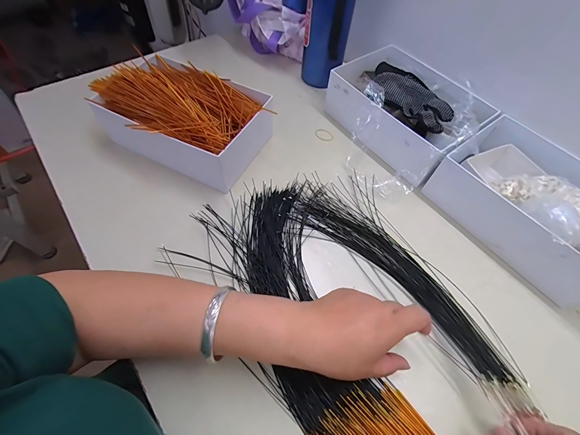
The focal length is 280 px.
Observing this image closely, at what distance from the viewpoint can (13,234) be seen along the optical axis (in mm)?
1019

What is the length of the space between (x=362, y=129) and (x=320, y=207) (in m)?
0.139

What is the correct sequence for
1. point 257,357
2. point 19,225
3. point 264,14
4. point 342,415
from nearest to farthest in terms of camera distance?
point 257,357 → point 342,415 → point 264,14 → point 19,225

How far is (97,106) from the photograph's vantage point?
1.317 feet

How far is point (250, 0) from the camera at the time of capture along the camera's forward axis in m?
0.531

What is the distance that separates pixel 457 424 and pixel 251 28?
0.724 meters

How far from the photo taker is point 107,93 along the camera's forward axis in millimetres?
415

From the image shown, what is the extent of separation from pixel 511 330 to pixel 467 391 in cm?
10.1

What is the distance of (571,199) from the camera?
355 mm

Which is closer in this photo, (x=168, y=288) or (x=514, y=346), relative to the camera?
(x=168, y=288)

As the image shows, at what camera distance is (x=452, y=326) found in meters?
0.338

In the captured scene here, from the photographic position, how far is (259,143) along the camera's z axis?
45.5cm

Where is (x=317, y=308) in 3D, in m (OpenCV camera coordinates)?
(0.027, 0.089, 0.279)

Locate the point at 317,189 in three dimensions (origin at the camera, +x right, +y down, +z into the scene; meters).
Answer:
(0.041, -0.042, 0.420)

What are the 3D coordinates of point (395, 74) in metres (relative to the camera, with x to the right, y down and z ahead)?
(0.170, -0.231, 0.457)

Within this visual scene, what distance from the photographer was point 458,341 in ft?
1.075

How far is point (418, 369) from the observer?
31.6 cm

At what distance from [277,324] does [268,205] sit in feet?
0.651

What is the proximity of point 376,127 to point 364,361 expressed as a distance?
0.323 metres

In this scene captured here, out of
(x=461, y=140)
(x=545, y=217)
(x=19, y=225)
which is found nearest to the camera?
(x=545, y=217)

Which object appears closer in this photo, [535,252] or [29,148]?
[535,252]

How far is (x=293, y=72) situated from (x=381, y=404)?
598 millimetres

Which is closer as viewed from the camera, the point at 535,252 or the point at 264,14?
the point at 535,252
